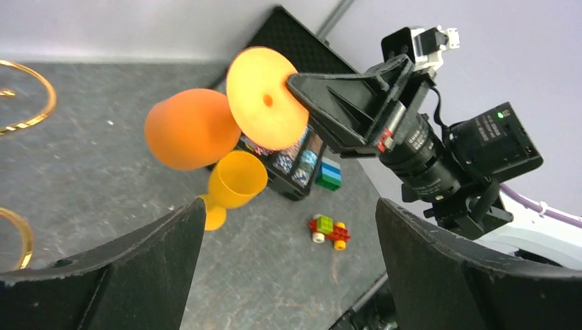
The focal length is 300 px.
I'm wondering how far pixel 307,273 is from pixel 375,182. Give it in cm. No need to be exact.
42
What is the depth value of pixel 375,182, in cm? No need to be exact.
94
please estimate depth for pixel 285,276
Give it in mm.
605
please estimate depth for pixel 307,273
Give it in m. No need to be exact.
0.64
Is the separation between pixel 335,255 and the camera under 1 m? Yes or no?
Yes.
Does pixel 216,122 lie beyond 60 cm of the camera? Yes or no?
No.
